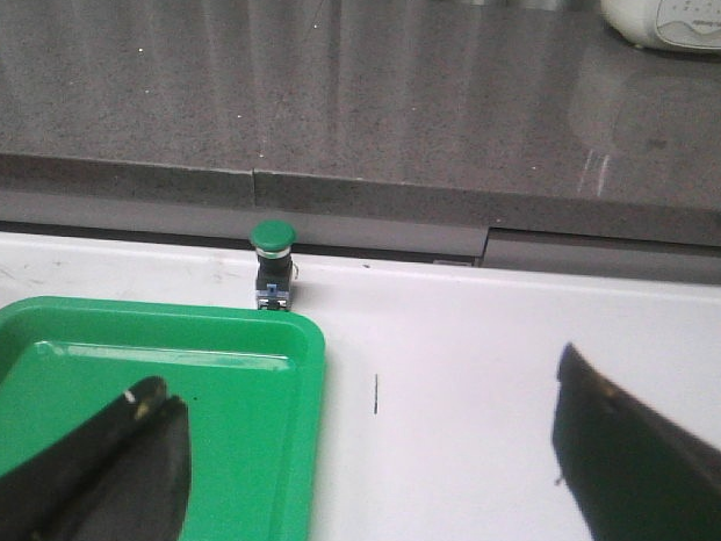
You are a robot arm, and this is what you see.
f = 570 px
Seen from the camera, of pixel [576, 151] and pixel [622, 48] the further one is pixel [622, 48].
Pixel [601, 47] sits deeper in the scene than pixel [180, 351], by 15 in.
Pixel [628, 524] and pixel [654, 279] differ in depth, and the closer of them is pixel [628, 524].
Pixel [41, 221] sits 23 in from the camera.
